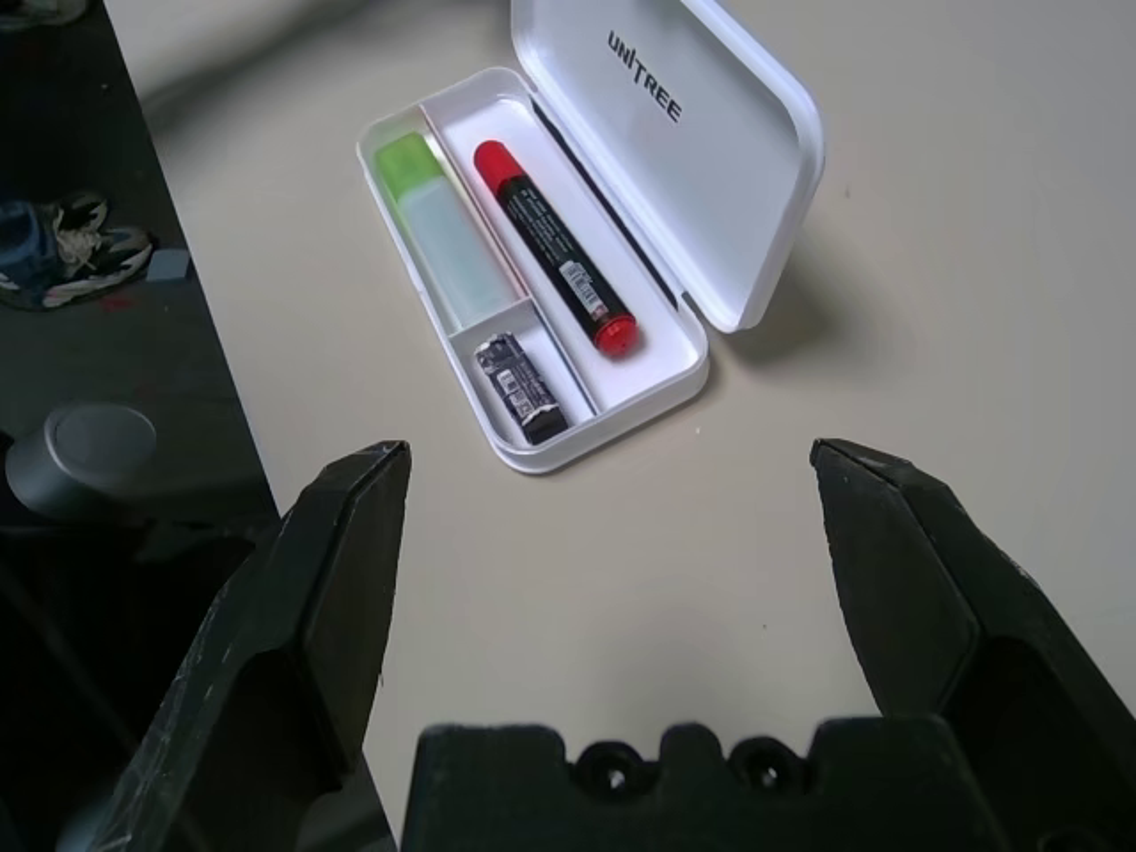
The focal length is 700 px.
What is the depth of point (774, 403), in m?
0.249
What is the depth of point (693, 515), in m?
0.236
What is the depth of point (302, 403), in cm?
28.3
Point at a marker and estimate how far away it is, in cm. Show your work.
Location: (600, 315)
Endpoints: (538, 259), (573, 234)
Size in pixels = √((573 - 538)² + (259 - 234)²) = 43 px
Real size ≈ 1.7 cm
Distance from the camera = focal length · real size / size in pixels = 700 · 1.7 / 43 = 27.7 cm
